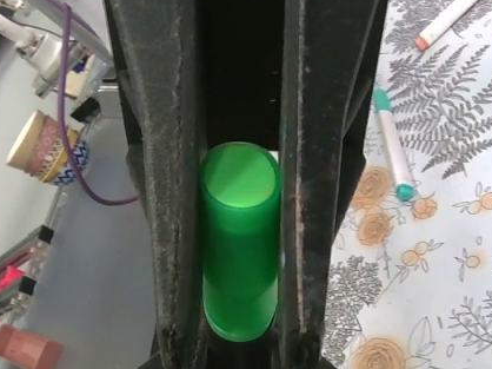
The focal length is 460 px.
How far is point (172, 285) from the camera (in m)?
0.073
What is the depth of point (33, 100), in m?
2.540
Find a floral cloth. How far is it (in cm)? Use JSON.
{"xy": [466, 288], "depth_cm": 27.8}
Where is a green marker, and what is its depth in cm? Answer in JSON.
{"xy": [239, 171], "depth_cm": 8.4}
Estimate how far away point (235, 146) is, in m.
0.087
